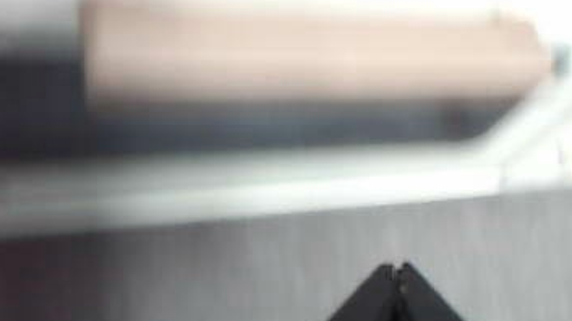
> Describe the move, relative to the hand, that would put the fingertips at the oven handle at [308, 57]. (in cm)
Left 2.4 cm, up 2.2 cm, forward 8.9 cm.
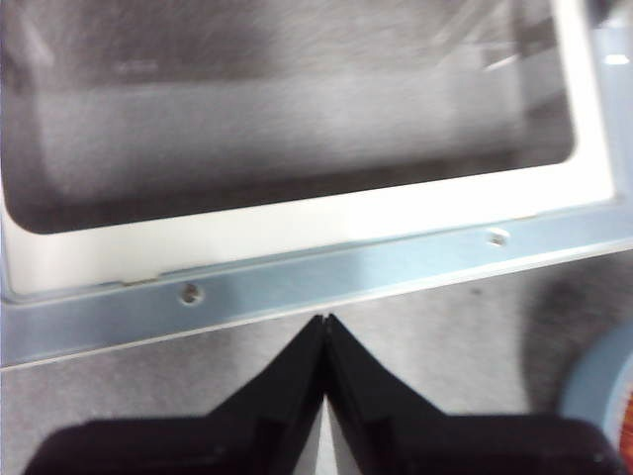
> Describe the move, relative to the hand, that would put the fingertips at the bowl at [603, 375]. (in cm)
Right 12.0 cm, down 5.3 cm, forward 5.7 cm.
